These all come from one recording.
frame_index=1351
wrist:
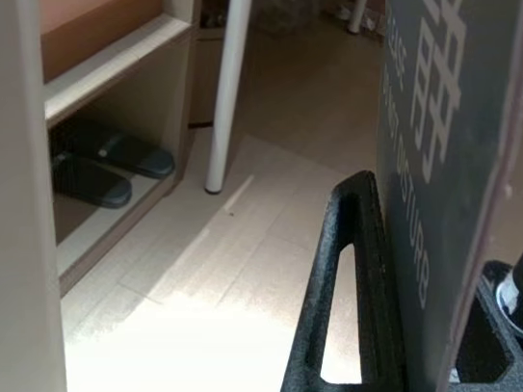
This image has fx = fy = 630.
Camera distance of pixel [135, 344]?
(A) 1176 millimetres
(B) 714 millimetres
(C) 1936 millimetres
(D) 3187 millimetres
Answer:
(A)
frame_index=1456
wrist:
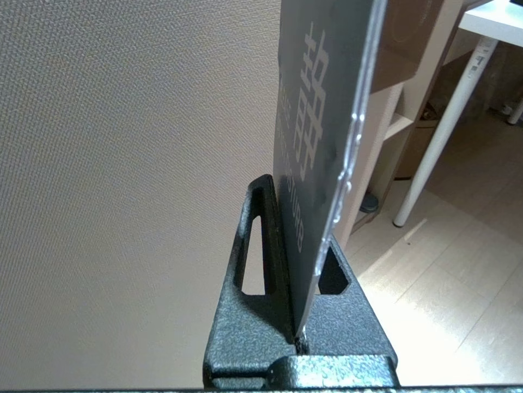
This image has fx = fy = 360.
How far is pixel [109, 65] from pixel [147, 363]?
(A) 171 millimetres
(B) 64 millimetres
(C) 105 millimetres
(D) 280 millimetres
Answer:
(D)
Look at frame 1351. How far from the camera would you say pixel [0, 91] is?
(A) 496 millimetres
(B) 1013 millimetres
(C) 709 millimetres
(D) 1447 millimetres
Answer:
(A)
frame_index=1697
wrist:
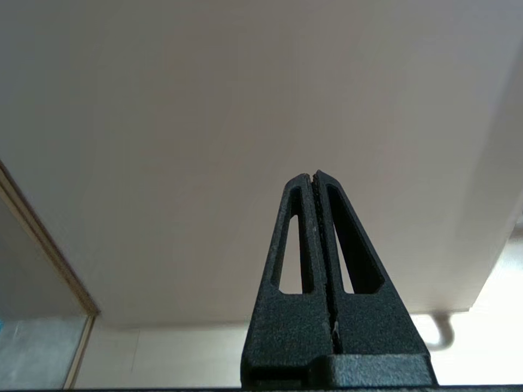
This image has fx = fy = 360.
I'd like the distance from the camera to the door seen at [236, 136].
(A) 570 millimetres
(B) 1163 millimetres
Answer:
(A)
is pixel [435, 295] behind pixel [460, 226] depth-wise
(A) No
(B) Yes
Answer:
(B)
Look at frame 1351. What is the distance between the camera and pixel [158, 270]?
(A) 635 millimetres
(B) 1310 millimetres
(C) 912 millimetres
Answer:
(B)
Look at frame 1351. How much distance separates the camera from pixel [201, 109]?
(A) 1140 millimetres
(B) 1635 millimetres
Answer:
(B)
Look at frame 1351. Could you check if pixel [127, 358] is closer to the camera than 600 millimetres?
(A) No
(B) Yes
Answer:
(A)
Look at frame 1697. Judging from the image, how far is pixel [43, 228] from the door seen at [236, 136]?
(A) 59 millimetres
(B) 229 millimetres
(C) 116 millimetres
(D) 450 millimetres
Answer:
(D)
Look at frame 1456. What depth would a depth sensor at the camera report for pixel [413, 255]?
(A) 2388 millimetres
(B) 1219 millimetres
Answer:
(B)
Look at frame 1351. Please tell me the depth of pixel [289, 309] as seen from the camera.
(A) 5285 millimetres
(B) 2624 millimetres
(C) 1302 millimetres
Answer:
(C)
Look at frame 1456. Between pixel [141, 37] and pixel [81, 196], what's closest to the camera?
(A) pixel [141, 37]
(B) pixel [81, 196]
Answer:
(A)
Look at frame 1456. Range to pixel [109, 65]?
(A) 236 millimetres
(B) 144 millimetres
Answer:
(B)
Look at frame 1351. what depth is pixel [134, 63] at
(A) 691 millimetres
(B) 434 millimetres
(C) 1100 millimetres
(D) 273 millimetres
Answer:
(C)
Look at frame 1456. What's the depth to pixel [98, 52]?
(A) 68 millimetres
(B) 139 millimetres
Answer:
(B)
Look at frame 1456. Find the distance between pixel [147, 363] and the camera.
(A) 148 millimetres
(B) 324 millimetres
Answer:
(B)
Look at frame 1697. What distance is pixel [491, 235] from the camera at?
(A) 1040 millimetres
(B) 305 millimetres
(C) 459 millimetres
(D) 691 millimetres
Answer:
(D)
